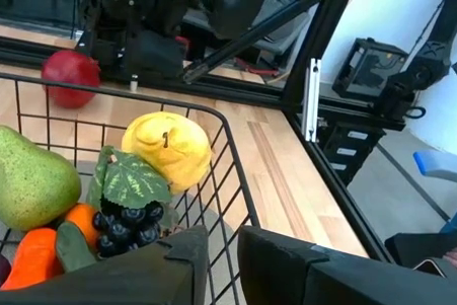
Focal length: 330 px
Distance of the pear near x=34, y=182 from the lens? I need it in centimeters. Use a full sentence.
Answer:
Relative to the camera, the pear near x=34, y=182 sits at a depth of 24.9cm.
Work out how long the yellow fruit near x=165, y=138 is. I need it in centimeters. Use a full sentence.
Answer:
Measured end to end, the yellow fruit near x=165, y=138 is approximately 7.4cm.
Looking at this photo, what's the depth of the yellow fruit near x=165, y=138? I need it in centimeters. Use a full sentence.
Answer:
The distance between the lens and the yellow fruit near x=165, y=138 is 25.8cm.
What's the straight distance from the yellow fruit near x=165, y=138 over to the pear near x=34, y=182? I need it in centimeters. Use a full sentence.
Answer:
The Euclidean distance from the yellow fruit near x=165, y=138 to the pear near x=34, y=182 measures 10.5cm.
